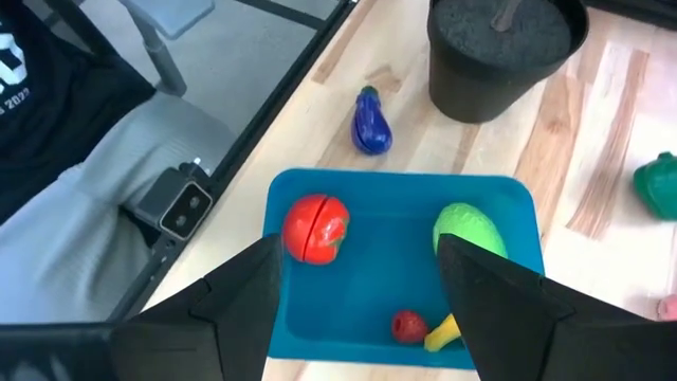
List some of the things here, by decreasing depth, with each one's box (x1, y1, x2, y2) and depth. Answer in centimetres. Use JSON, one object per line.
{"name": "purple toy eggplant", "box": [351, 86, 392, 155], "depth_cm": 30.9}
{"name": "black plant pot", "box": [427, 0, 589, 124], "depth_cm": 28.4}
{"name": "dark green toy pepper", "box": [634, 152, 677, 220], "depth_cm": 27.9}
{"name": "blue tray", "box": [263, 169, 544, 369], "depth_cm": 27.5}
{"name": "light green toy vegetable", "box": [433, 203, 508, 258], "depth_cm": 25.4}
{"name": "small red toy fruit", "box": [391, 310, 428, 344], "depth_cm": 25.0}
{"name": "red toy tomato", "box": [282, 195, 349, 265], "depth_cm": 24.9}
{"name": "yellow toy banana", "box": [424, 314, 461, 352], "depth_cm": 23.7}

